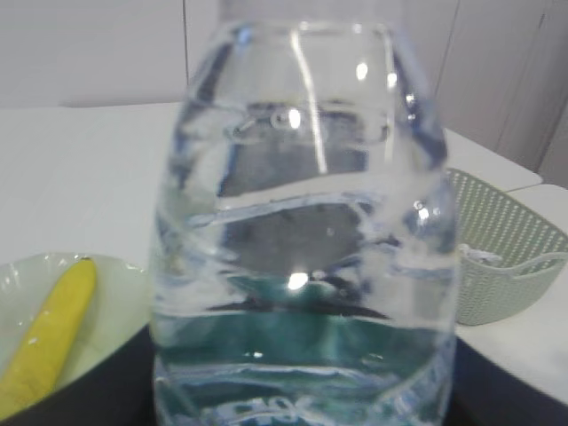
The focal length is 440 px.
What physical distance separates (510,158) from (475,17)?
0.64m

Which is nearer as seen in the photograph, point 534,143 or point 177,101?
point 177,101

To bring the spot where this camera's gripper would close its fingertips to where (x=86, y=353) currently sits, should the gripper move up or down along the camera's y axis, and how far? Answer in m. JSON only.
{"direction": "down", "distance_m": 0.110}

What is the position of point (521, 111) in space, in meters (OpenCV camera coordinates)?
(0.842, -0.309, 1.566)

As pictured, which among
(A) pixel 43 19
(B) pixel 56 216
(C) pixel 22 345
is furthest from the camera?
(A) pixel 43 19

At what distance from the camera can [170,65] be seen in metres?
0.97

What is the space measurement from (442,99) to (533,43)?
0.37 m

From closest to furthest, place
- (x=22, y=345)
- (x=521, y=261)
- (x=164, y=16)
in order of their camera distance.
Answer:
(x=22, y=345), (x=521, y=261), (x=164, y=16)

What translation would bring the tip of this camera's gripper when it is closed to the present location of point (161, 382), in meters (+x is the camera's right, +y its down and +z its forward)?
(-0.024, 0.002, -0.041)

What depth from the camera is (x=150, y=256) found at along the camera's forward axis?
1.741ft

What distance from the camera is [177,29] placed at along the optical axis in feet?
3.08

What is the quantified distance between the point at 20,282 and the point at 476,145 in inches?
33.39

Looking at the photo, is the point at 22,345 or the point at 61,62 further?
the point at 61,62

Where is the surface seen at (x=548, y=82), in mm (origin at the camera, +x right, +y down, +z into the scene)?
(928, -406, 1550)

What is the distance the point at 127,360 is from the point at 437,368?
56mm

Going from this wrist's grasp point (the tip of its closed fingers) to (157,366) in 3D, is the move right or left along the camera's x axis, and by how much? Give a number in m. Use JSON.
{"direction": "left", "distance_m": 0.025}

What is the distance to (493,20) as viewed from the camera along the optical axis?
4.252ft

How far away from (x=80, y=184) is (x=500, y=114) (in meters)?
1.39

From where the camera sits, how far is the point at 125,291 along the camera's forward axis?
0.43 meters

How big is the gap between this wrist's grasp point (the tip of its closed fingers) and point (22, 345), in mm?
333

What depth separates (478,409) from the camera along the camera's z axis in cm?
6.5

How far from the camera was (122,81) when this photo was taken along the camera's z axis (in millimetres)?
948

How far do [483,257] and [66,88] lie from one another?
33.29 inches

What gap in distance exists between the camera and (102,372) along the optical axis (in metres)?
0.08

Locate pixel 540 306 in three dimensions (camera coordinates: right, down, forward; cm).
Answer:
(29.7, 12.6, 51.2)

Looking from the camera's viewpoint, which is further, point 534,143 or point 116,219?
point 534,143

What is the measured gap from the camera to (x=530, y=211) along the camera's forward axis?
0.52 metres
